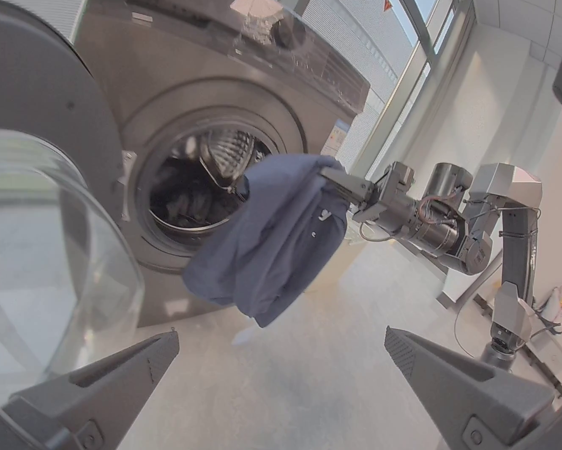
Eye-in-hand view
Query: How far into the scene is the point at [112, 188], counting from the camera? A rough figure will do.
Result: Around 0.25 m
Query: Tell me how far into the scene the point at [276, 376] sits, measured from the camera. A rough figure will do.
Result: Around 0.62 m
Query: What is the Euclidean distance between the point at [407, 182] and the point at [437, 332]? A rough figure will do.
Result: Around 1.51 m
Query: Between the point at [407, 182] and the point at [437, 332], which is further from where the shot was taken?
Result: The point at [437, 332]
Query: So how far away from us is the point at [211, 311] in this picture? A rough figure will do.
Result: Around 0.70 m
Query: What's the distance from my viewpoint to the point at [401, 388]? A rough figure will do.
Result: Around 0.73 m
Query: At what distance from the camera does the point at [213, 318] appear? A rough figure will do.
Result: Around 0.71 m
